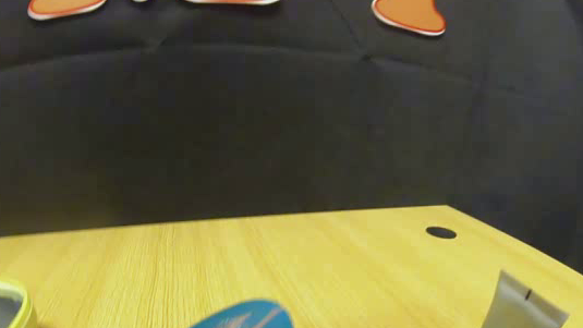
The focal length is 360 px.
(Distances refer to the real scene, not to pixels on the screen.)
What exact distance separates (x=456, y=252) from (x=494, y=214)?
0.417 meters

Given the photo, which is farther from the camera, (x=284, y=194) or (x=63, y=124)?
(x=284, y=194)

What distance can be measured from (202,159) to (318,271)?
261mm

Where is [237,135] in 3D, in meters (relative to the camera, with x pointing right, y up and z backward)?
(-0.081, 0.051, -0.531)

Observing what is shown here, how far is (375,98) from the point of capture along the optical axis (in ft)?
1.959

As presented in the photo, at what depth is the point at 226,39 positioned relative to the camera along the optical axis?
0.493 m

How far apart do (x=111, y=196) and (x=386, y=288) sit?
42.1cm

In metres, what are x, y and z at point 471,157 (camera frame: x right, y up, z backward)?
(0.403, 0.039, -0.714)

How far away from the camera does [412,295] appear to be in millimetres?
346

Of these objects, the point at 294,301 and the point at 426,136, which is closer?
the point at 294,301

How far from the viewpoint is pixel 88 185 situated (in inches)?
18.48

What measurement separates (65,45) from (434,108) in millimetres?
643

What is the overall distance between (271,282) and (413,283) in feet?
0.559

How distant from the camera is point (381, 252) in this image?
0.458 metres

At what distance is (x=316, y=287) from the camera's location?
359 millimetres

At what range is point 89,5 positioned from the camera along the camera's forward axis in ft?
1.321

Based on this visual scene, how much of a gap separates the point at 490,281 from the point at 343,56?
17.31 inches

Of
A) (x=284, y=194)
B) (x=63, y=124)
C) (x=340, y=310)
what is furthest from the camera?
(x=284, y=194)

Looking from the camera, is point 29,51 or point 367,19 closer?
point 29,51

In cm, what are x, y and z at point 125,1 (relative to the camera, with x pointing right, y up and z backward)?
(-22.0, 29.1, -42.7)

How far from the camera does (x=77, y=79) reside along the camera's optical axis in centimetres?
42.9

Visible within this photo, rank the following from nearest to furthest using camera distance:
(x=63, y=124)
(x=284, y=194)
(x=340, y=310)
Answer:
(x=340, y=310) → (x=63, y=124) → (x=284, y=194)

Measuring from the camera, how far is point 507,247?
507 mm
